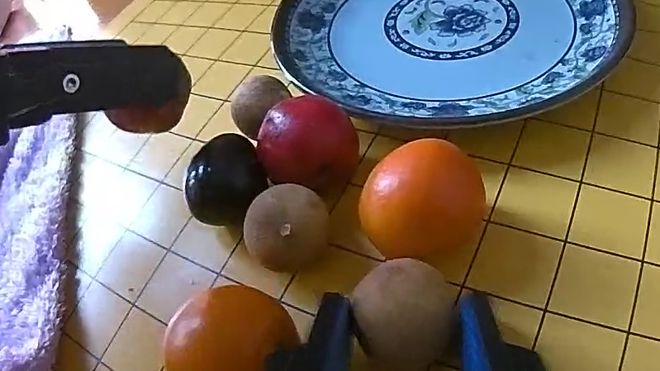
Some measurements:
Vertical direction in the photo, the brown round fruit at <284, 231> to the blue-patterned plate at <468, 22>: up.
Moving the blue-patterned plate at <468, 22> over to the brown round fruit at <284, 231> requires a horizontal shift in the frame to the left.
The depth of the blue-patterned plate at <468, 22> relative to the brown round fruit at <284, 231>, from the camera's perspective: farther.
